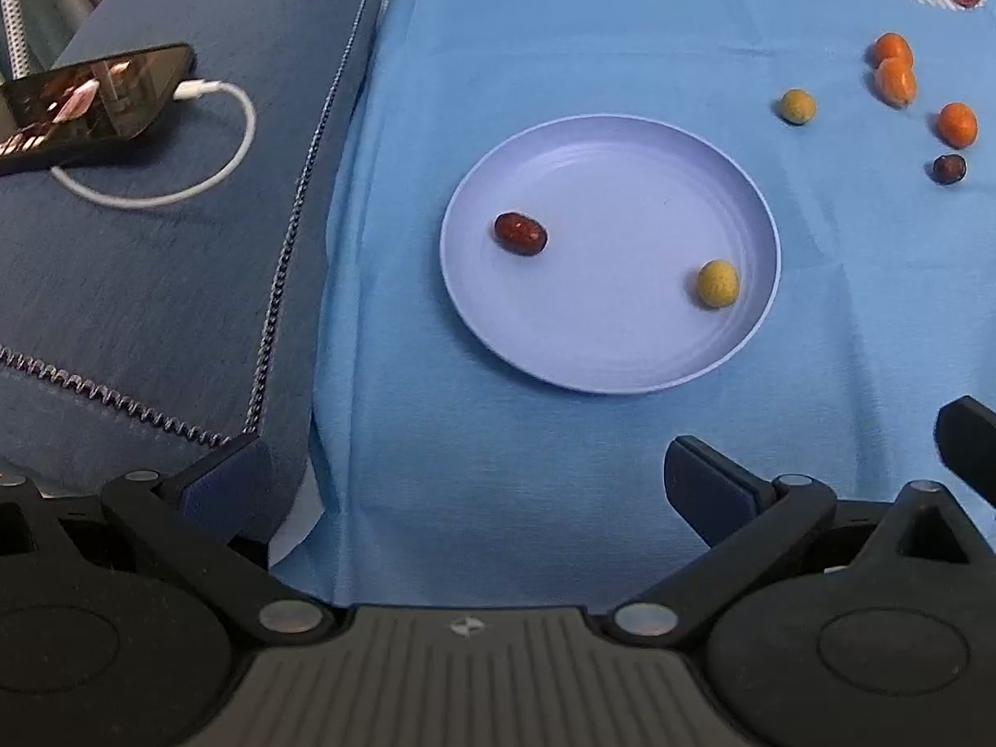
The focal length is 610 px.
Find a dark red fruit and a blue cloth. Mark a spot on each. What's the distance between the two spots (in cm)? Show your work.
Dark red fruit: at (519, 233), depth ≈ 35.6 cm
Blue cloth: at (473, 482), depth ≈ 30.1 cm
Gap across the image ≈ 13.6 cm
Depth gap = 35.6 − 30.1 = 5.5 cm
Distance = √(gap across the image² + depth gap²) = √(13.6² + 5.5²) = 14.7 cm
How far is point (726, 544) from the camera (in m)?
0.075
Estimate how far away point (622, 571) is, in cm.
27.0
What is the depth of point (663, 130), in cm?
37.9
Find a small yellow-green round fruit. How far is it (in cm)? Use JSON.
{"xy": [718, 281], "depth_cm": 31.9}
